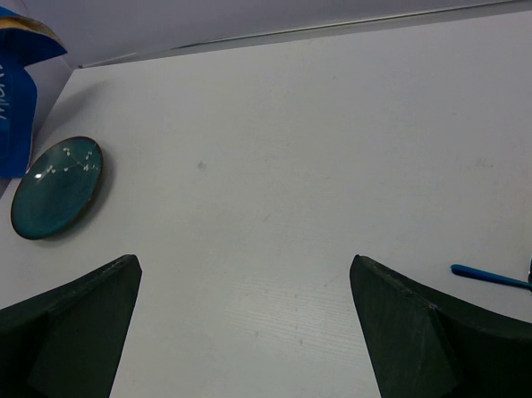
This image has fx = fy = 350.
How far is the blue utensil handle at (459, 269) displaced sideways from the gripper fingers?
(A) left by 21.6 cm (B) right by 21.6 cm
(B) right by 21.6 cm
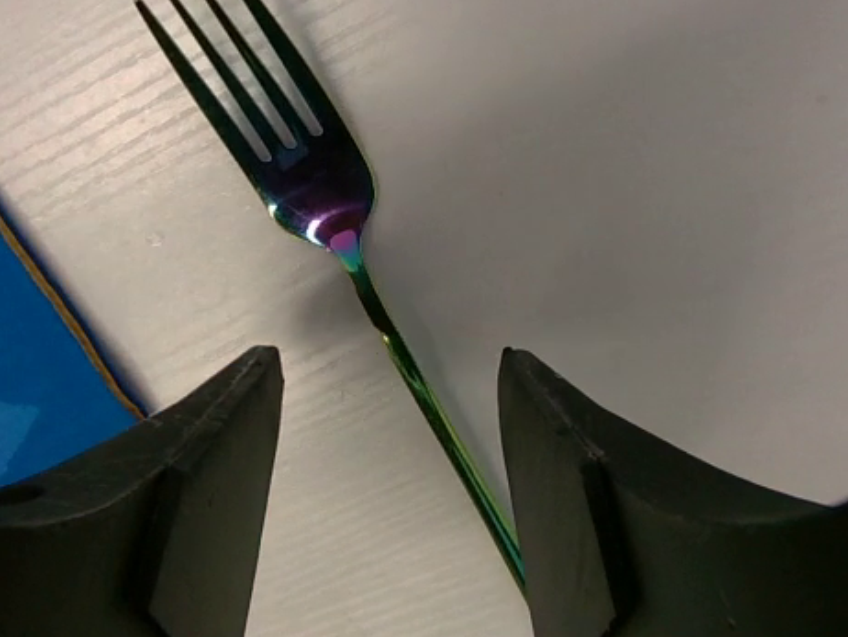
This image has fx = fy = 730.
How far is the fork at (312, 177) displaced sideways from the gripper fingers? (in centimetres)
left by 1.5 cm
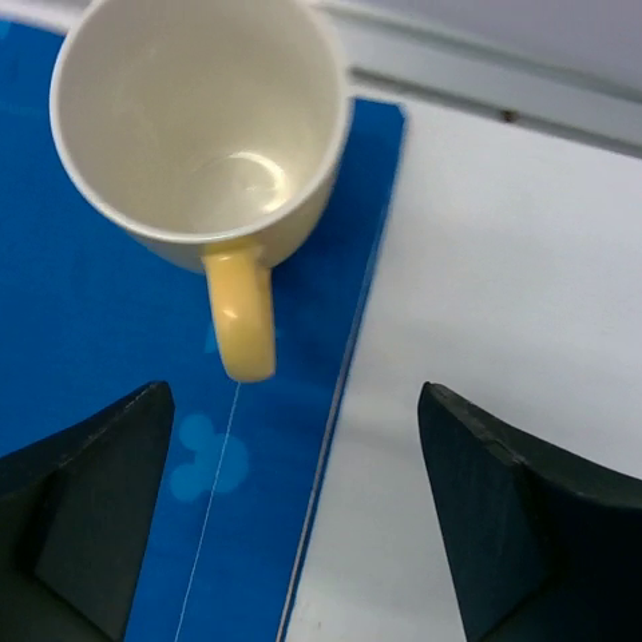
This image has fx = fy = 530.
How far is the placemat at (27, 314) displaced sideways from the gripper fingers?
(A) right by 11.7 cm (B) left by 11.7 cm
(B) left by 11.7 cm
